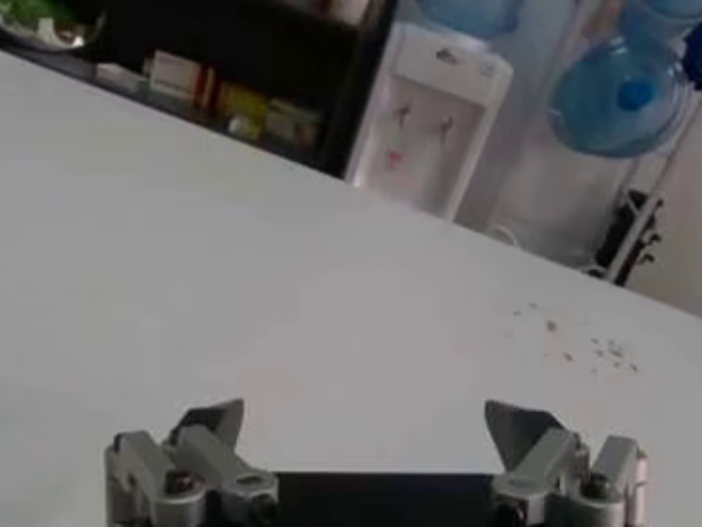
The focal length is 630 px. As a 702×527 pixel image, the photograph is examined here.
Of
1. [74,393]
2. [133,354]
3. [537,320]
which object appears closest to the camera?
[74,393]

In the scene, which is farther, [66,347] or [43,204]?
[43,204]

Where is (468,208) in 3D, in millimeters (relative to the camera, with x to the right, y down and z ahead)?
(340, -159, 1838)

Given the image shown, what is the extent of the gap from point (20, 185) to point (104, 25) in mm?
1733

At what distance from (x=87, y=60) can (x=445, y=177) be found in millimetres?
1175

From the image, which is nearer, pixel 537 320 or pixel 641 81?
pixel 537 320

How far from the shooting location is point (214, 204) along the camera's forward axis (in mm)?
521

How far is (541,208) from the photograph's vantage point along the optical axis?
6.434ft

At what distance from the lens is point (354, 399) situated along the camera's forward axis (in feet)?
1.176

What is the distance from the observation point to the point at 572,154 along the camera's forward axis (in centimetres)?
187.3

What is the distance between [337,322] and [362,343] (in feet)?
0.082

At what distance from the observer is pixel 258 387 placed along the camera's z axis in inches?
13.48

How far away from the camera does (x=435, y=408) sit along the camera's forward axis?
0.375 metres

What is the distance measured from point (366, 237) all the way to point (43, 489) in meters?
0.361

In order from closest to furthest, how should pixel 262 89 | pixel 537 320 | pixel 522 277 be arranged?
pixel 537 320
pixel 522 277
pixel 262 89

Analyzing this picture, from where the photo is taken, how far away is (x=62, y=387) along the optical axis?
0.296 m

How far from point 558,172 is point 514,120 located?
242mm

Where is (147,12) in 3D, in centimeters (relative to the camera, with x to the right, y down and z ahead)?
(-62.4, -76.7, 190.6)

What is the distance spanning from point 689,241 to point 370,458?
6.226 feet

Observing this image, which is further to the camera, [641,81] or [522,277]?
[641,81]

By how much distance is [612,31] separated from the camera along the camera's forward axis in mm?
1488

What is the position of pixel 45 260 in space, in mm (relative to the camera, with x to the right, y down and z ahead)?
(-187, -2, 379)

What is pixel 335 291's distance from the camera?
1.511 feet
